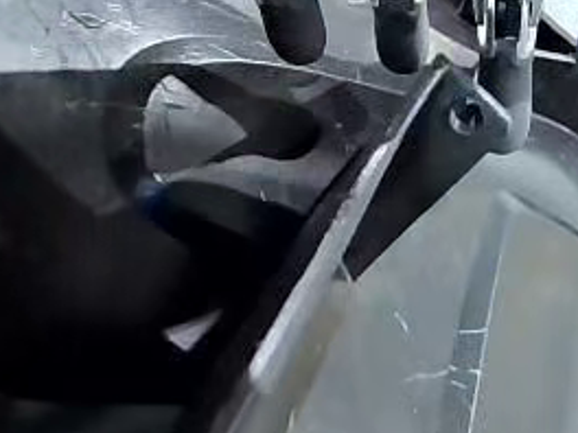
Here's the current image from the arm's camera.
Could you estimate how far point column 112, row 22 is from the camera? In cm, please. 17.9 cm
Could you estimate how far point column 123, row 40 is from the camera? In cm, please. 17.9 cm
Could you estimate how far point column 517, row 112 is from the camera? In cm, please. 16.0 cm
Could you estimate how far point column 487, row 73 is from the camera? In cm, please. 16.0 cm
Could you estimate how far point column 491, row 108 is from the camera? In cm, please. 15.8 cm
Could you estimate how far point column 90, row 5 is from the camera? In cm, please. 17.9 cm
